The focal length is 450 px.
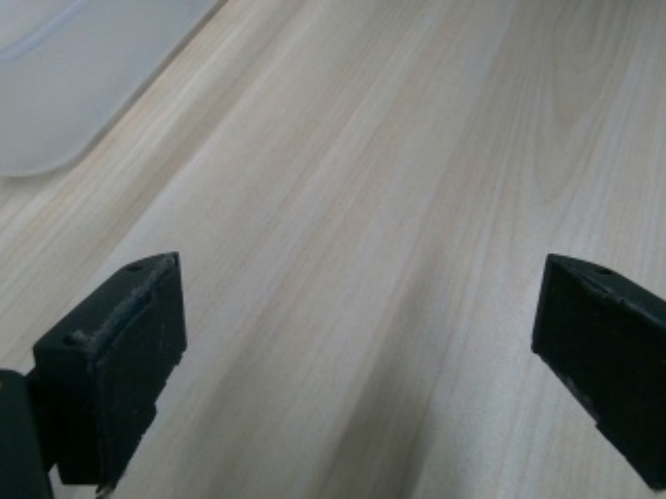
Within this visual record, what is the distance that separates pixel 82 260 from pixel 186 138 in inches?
2.18

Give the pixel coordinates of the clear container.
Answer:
[3,84]

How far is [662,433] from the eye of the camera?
0.197ft

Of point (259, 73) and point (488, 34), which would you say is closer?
point (259, 73)

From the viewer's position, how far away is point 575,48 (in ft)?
0.696

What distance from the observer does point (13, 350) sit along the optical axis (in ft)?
0.395

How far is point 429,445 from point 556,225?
3.59 inches

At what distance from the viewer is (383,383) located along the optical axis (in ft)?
0.426

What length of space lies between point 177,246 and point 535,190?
0.423 feet

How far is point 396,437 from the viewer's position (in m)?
0.123

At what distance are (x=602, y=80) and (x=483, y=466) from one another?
0.579 ft

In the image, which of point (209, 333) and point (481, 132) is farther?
point (481, 132)

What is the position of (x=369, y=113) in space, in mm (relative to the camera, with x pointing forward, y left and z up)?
(177, -14, 53)

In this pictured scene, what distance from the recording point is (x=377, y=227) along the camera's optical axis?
153 millimetres

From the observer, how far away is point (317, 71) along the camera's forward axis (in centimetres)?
18.3

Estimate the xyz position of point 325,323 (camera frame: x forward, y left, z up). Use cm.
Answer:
(13.6, 0.2, -2.2)

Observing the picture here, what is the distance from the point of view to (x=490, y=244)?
156mm
